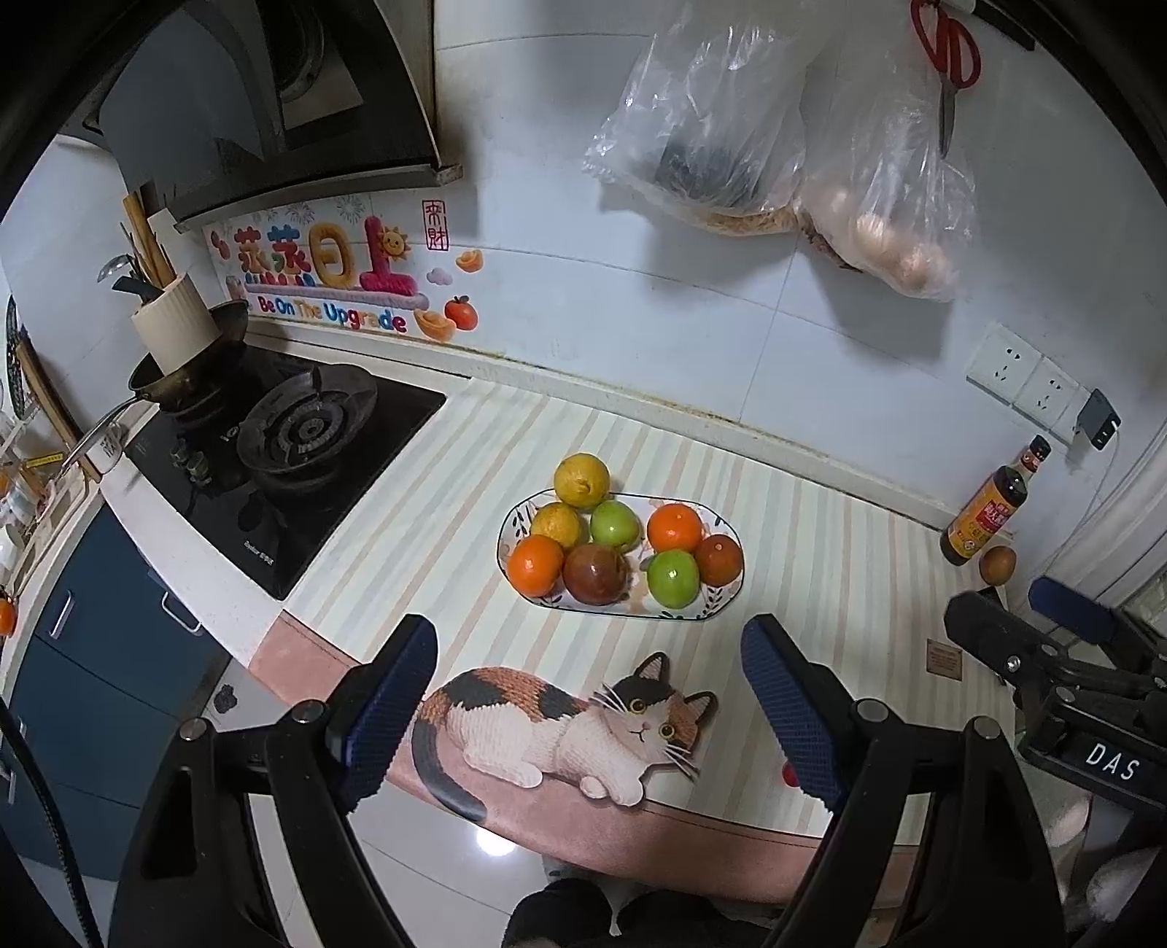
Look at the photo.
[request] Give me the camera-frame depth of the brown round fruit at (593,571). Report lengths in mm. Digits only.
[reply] 433
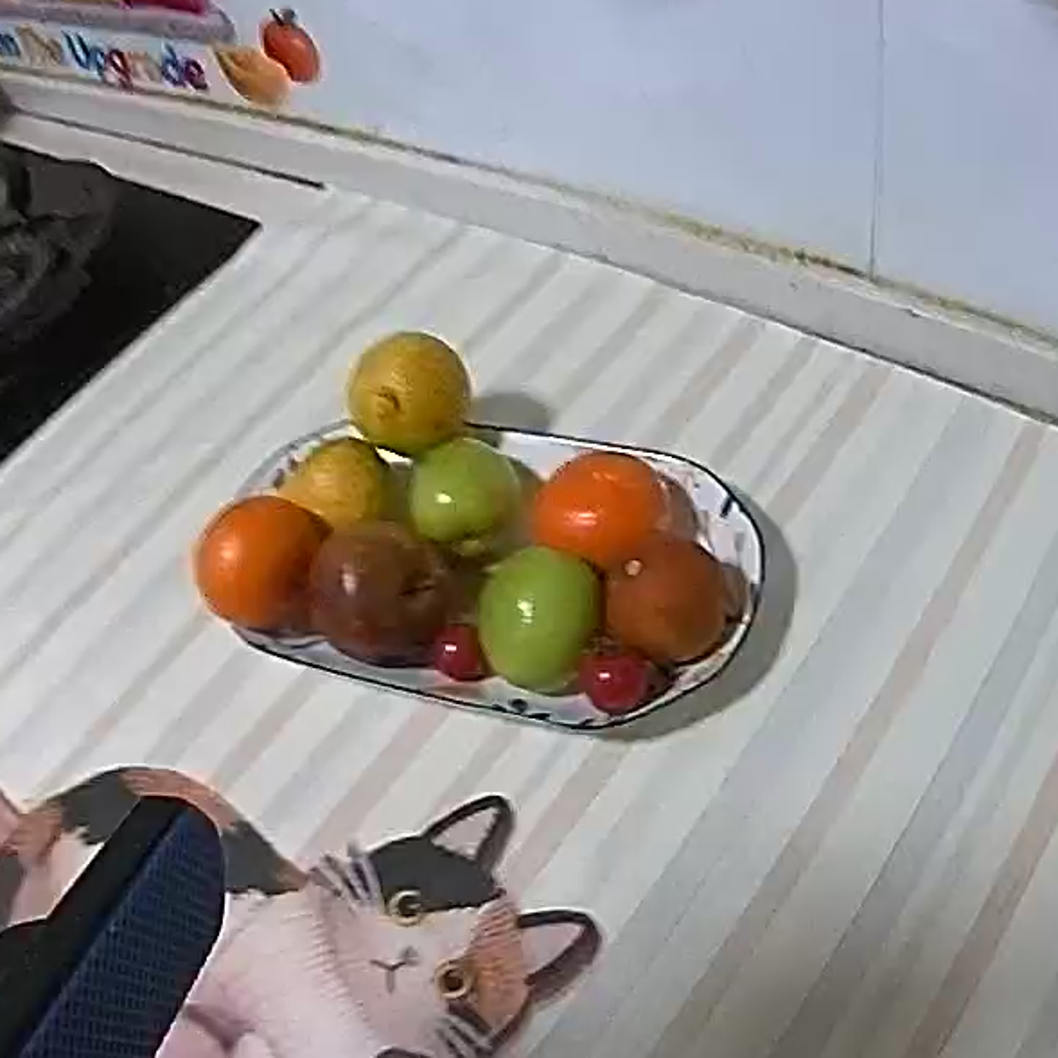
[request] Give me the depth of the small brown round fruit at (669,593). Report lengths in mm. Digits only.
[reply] 464
